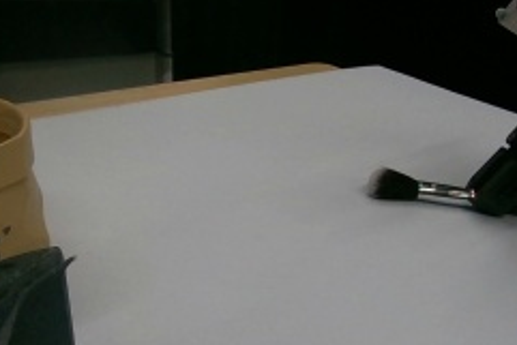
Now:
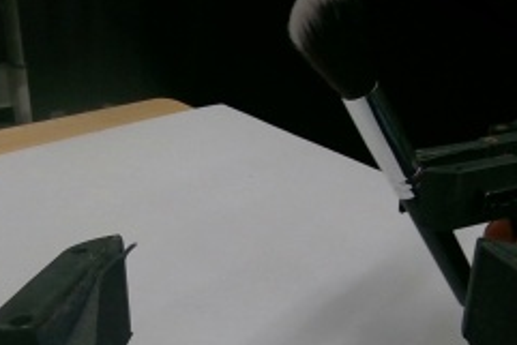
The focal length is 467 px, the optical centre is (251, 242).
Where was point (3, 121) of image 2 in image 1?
hidden
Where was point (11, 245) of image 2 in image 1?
[225, 149]
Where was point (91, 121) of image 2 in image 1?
[260, 76]
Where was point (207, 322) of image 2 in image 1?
[398, 213]
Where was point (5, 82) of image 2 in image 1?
[153, 69]
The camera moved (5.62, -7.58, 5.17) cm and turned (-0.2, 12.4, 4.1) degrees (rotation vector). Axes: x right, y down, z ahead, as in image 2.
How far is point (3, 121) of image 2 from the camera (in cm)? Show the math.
In image 1: hidden, so can't triangulate
Depth by eye ≈ 170.5 cm
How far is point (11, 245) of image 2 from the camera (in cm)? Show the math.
In image 1: (225, 149)
Lens distortion: small
Corrected for the turn = (225, 149) rotated by (0.2, -12.4, -4.1) degrees = (114, 150)
Shift in x = 114 − 11 = 103 px
Pixels from centre = 114 − 251 = -137 px
Depth = (focal length × move right − pixels from centre × move ahead) ÷ shift = (467 × 5.62 − (-137) × 5.17) ÷ 103 = (2624.54 − (-708.29)) ÷ 103 = 3332.83 ÷ 103 = 32.4 cm
